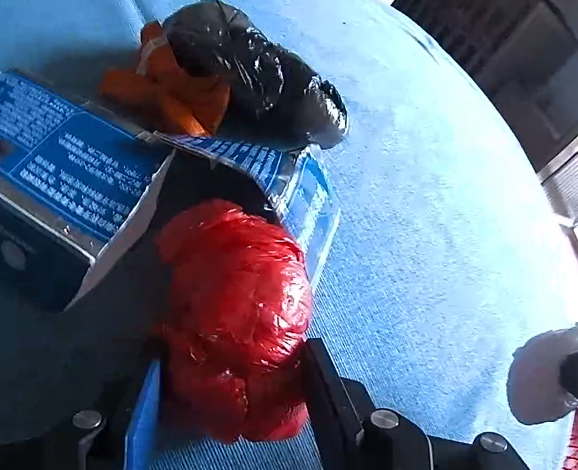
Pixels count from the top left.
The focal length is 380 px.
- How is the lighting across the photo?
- It is uneven, with a bright right side and a darker lower left.
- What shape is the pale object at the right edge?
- Rounded
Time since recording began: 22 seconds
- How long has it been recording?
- 22 seconds
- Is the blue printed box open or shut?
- Open
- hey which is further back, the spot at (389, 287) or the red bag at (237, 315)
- The spot at (389, 287), it's more distant.
